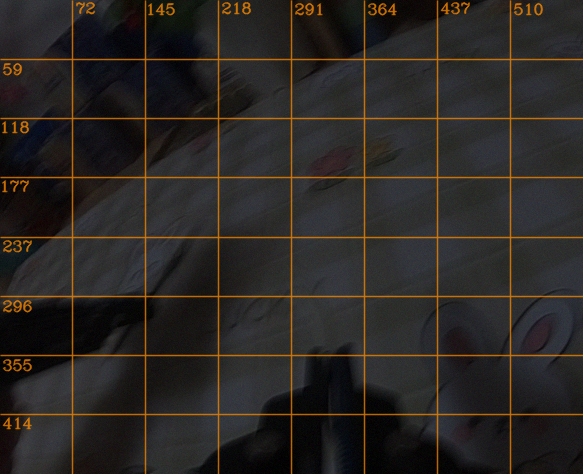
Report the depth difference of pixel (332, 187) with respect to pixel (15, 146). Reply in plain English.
Around -618 mm, I think.
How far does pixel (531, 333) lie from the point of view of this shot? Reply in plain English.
Roughly 154 mm.
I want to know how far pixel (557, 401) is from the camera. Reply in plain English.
Approximately 128 mm.
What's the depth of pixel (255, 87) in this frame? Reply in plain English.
Somewhere near 616 mm.
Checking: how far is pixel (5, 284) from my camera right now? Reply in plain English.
Maybe 921 mm.
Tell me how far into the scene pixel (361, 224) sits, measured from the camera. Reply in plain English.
The camera is 264 mm from pixel (361, 224).
